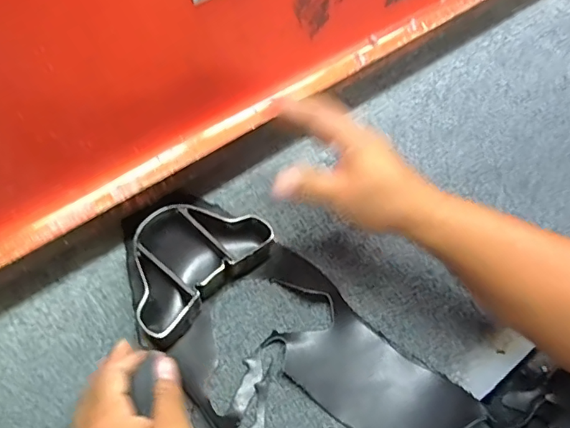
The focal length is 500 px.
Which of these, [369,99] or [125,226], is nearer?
[125,226]

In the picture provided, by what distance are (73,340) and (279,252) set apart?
188 millimetres

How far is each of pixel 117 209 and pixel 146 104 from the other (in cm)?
8.9

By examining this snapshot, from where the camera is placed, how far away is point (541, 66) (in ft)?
1.99

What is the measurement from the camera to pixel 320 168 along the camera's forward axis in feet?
1.21

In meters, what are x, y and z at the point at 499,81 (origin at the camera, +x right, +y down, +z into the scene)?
(0.254, -0.157, 0.588)

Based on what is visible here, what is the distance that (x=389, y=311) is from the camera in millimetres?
434

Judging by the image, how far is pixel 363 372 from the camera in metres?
0.40

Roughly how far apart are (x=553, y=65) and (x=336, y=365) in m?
0.47

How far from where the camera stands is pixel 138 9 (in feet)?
1.04

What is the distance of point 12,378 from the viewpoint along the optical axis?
38.6 cm

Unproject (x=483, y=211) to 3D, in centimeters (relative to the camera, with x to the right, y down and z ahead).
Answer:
(14.6, -0.2, 36.6)

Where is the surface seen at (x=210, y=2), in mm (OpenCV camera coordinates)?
(-52, -147, 345)

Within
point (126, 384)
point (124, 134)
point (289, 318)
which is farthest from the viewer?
point (289, 318)

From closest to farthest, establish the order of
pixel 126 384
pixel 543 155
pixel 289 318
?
pixel 126 384 < pixel 289 318 < pixel 543 155

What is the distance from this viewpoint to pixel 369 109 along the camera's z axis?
0.55 metres

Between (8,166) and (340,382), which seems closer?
(8,166)

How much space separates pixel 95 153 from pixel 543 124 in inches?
18.57

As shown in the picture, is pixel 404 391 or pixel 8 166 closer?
pixel 8 166

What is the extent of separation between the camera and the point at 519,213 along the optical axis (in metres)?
0.50

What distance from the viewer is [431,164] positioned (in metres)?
0.52

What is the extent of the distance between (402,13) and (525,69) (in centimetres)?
19.6

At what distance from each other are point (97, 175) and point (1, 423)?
19.8cm
